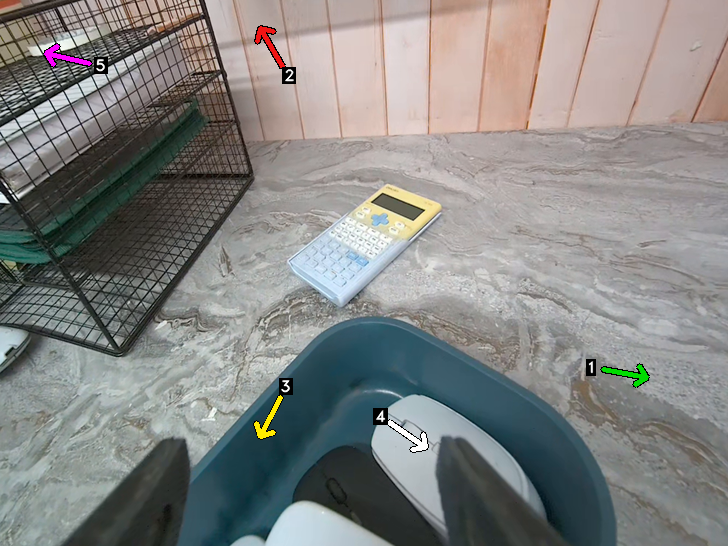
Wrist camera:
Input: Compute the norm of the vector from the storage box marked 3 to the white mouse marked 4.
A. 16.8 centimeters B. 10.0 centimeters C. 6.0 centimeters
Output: B
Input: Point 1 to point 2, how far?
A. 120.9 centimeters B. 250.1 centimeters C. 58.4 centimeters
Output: C
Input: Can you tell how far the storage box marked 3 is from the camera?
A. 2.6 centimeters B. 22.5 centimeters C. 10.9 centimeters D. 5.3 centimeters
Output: B
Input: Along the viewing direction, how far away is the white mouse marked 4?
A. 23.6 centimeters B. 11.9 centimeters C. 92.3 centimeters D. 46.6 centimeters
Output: A
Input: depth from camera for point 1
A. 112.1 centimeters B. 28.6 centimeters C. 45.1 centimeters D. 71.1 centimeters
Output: B
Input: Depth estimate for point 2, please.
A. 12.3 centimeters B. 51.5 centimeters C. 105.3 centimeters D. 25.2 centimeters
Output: B
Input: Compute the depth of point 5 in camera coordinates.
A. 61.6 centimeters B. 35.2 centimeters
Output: B
